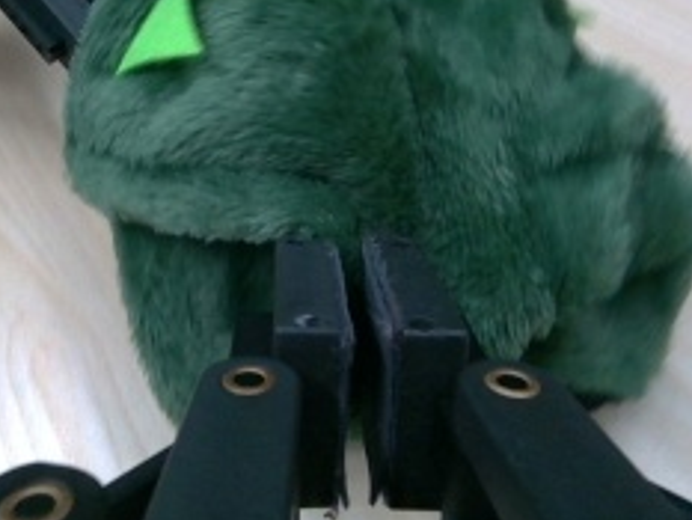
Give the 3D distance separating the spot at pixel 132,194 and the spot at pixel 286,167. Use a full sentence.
The distance separating the spot at pixel 132,194 and the spot at pixel 286,167 is roughly 2.4 cm.
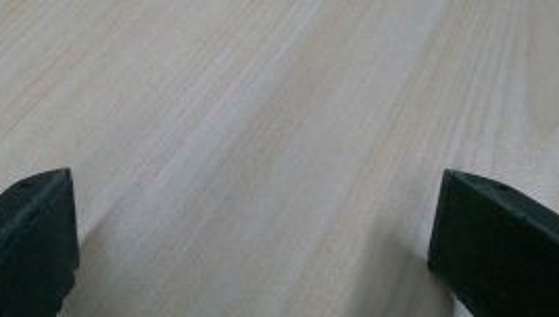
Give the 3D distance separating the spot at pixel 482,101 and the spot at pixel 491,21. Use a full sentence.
The distance separating the spot at pixel 482,101 and the spot at pixel 491,21 is roughly 3.2 cm.
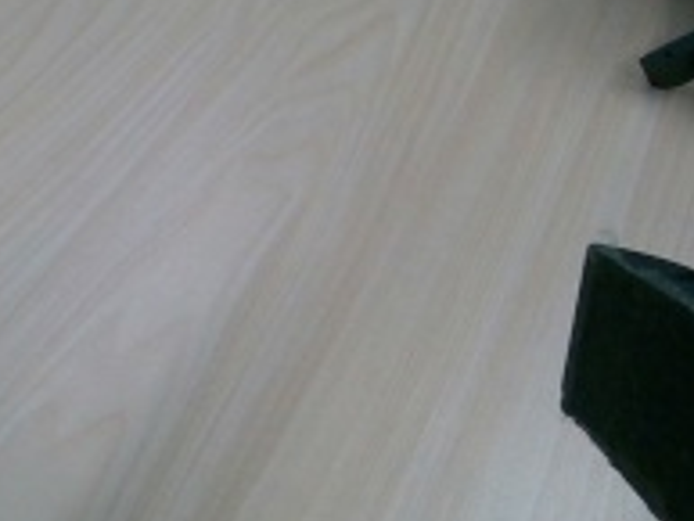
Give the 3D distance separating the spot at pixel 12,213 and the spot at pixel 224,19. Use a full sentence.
The distance separating the spot at pixel 12,213 and the spot at pixel 224,19 is roughly 14.5 cm.
